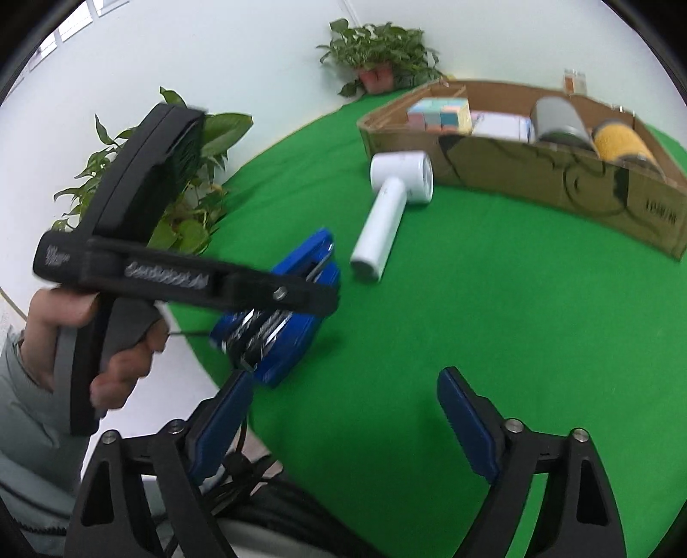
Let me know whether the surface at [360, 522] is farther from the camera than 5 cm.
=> Yes.
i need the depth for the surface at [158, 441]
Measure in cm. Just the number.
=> 5.9
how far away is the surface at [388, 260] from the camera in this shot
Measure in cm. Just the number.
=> 24.0
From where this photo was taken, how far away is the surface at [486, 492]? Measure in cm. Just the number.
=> 10.7
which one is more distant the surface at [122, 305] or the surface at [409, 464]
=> surface at [409, 464]
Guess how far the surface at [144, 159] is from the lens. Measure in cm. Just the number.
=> 9.7
